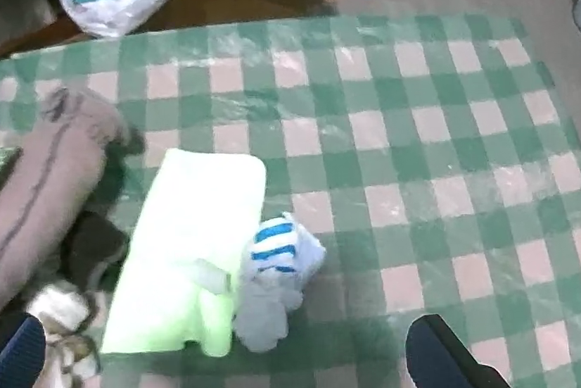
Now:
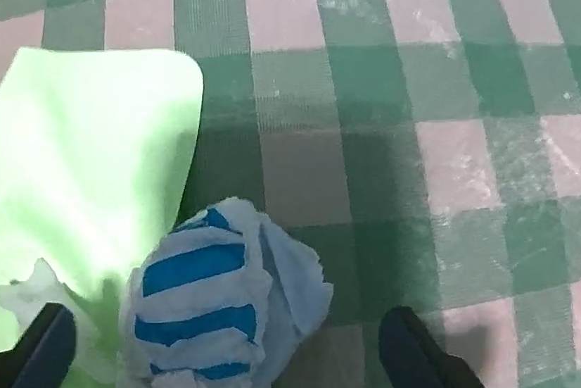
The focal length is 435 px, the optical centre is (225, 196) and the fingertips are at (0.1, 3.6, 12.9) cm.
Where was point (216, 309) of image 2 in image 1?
[283, 245]
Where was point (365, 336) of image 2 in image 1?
[343, 279]
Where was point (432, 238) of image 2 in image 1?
[373, 237]
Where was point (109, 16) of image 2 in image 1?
[215, 135]
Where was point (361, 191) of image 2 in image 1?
[338, 218]
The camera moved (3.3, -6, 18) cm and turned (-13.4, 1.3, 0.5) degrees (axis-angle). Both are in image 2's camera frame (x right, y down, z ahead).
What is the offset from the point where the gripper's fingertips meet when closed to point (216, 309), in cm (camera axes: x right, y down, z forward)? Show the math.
In image 1: (283, 245)
Lens distortion: small
Corrected for the turn = (283, 245) rotated by (13.4, -1.3, -0.5) degrees = (273, 142)
Disparity in y = 142 - 309 = -167 px
Pixels from centre = 142 - 196 = -54 px
Depth = (focal length * move down - pixels from centre * move ahead) / disparity = (435 * (-6) - (-54) * 18) / (-167) = (-2610 - (-972)) / (-167) = -1638 / (-167) = 9.8 cm
Right of the camera = (x - centre x) * depth / focal length = (216 - 225) * 9.8 / 435 = -0.2 cm
Down from the camera = (y - centre y) * depth / focal length = (309 - 196) * 9.8 / 435 = 2.5 cm
From the fingertips = (right, down, depth) - fingertips = (-0.2, 2.5, 9.8) - (0.1, 3.6, 12.9) = (-0.3, -1.1, -3.1) cm
Between the fingers? maybe
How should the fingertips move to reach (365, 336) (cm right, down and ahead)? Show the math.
In image 1: (343, 279)
Lens distortion: noticeable, but triangulation still works here
Corrected for the turn = (343, 279) rotated by (13.4, -1.3, -0.5) degrees = (331, 175)
Disparity in y = 175 - 336 = -161 px
Pixels from centre = 175 - 196 = -21 px
Depth = (focal length * move down - pixels from centre * move ahead) / disparity = (435 * (-6) - (-21) * 18) / (-161) = (-2610 - (-378)) / (-161) = -2232 / (-161) = 13.9 cm
Right of the camera: about 4.8 cm
Down from the camera: about 4.8 cm
From the fingertips = (right, down, depth) - fingertips = (4.8, 4.8, 13.9) - (0.1, 3.6, 12.9) = (4.7, 1.2, 1.0) cm
Between the fingers? maybe
